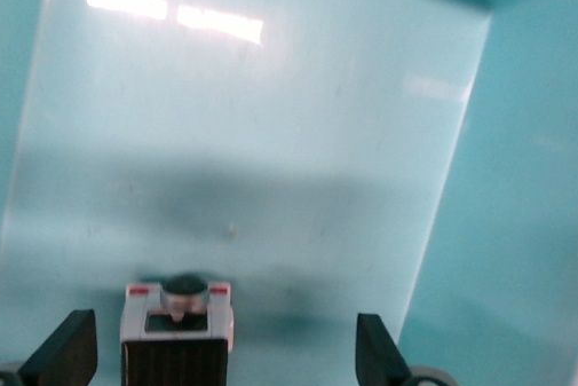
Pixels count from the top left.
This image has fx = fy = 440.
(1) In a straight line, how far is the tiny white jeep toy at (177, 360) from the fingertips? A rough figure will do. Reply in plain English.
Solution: Approximately 3cm.
